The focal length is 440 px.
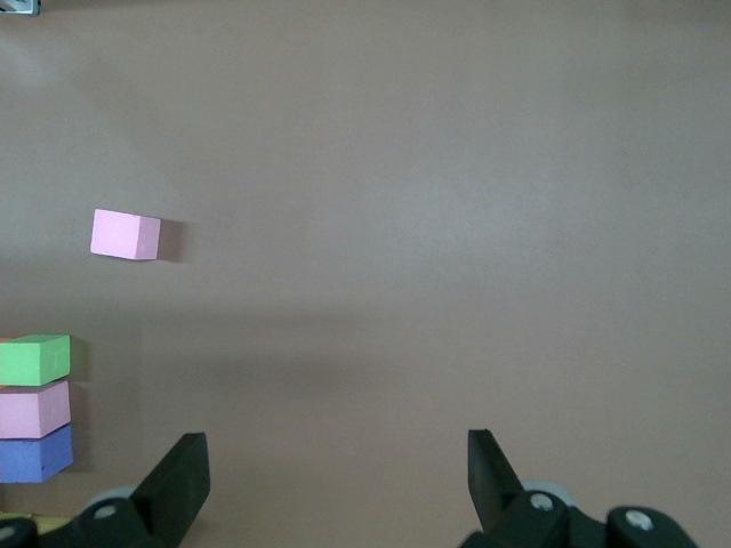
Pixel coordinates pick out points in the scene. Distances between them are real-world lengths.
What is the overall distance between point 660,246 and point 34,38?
953 mm

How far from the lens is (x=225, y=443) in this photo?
0.658 meters

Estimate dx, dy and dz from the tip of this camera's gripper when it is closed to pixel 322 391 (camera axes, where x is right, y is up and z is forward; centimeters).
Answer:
(-5.6, -10.9, 48.5)

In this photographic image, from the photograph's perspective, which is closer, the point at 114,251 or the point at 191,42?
the point at 114,251

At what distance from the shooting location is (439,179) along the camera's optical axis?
0.629m

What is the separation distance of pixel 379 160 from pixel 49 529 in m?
0.731

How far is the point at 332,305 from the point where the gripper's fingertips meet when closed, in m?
0.481

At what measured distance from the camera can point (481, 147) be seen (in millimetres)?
625

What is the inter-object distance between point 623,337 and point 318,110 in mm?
545

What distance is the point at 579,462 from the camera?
0.639m

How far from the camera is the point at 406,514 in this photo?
2.140ft

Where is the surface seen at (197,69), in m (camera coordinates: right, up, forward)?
(-0.248, 0.300, 0.636)

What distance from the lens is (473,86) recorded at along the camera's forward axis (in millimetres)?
622

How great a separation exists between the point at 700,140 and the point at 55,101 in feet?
3.048

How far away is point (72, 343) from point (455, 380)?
57.5 centimetres

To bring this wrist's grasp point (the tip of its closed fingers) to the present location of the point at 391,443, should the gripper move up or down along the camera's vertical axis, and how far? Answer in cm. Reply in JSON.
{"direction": "down", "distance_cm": 18.7}

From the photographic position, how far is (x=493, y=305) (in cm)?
63.4

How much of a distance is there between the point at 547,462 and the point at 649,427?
15.4 centimetres

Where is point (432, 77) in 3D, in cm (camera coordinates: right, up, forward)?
(9.1, 28.2, 62.3)

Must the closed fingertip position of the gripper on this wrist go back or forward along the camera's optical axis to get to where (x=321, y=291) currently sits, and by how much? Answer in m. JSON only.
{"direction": "forward", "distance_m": 0.479}

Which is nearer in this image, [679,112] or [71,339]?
[679,112]

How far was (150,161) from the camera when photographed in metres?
0.644

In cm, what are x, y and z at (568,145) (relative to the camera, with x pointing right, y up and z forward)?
(28.2, 18.4, 62.0)

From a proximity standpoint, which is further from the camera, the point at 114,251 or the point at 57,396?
the point at 57,396

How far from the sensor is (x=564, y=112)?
2.026ft
